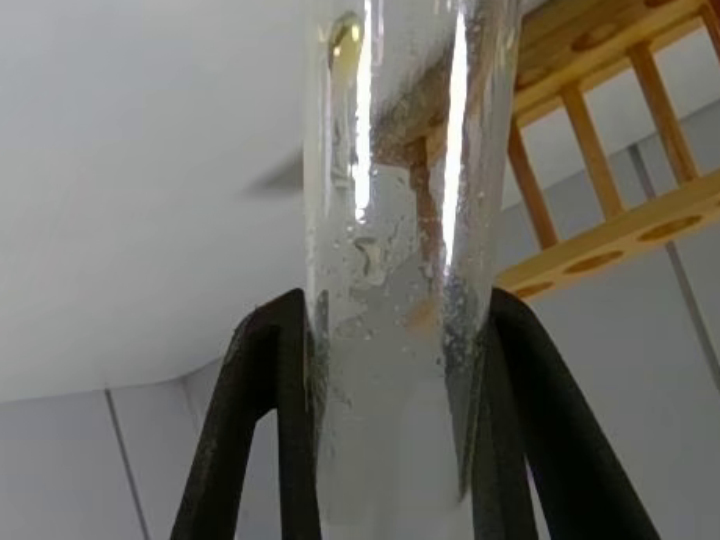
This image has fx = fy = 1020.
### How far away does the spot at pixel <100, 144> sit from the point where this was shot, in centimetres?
35.5 cm

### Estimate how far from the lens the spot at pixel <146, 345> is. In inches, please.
26.0 in

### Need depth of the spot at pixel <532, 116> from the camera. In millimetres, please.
423 mm

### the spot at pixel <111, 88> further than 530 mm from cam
no

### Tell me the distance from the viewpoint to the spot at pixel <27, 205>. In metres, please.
0.384 m

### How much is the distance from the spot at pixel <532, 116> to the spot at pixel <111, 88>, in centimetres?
17.9 cm

